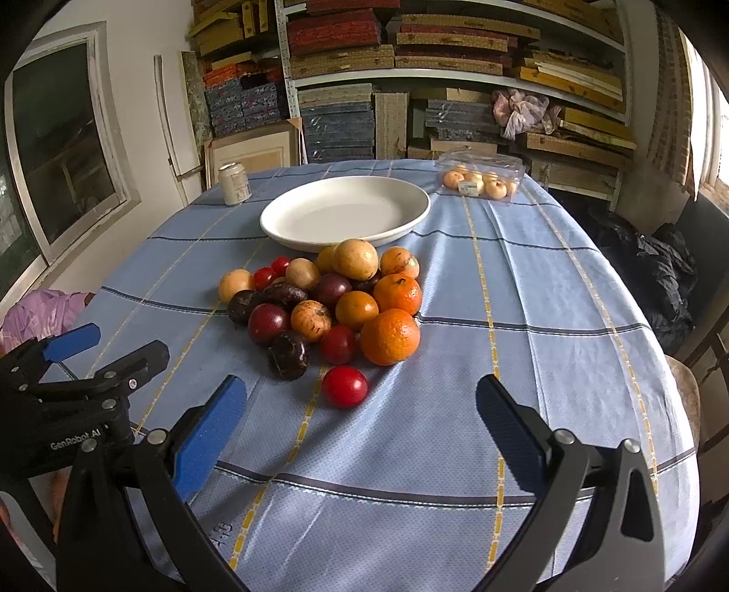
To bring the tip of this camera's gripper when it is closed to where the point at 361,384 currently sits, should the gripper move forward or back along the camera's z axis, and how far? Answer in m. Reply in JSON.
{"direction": "forward", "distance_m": 0.067}

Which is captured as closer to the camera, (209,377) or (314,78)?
(209,377)

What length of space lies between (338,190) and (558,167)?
1.263m

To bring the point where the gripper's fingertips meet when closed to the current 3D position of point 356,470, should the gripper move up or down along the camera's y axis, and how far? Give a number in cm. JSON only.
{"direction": "down", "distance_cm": 8.0}

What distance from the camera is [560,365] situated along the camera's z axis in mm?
204

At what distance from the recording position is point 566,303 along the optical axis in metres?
0.258

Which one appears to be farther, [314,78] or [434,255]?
[314,78]

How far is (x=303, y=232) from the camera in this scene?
0.407 metres

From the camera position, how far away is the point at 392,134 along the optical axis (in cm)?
127.4

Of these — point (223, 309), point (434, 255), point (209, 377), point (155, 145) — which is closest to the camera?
point (209, 377)

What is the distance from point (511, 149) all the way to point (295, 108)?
3.835ft

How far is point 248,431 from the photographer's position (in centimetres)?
19.0

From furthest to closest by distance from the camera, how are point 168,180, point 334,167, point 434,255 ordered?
point 168,180
point 334,167
point 434,255

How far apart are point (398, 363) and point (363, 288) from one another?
0.086m

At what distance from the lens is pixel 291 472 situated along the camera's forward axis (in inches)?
6.37

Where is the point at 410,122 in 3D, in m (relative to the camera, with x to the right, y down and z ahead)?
(0.265, -0.943, 1.254)

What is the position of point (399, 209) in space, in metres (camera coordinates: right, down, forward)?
(0.063, -0.146, 0.433)

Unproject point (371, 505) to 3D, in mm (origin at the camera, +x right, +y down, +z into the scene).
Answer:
(7, 133, 146)

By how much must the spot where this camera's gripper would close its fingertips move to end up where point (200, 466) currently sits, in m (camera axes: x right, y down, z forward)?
(-0.050, 0.014, -0.065)

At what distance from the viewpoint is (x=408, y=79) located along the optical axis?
1106 mm

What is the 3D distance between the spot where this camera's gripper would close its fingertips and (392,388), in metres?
0.094

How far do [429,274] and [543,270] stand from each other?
6.23 inches

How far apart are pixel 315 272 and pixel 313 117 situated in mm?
1371

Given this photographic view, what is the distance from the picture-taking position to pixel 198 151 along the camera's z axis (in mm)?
1349

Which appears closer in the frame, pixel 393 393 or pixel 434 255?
pixel 393 393

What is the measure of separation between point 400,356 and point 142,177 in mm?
1601

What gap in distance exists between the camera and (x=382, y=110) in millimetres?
1190
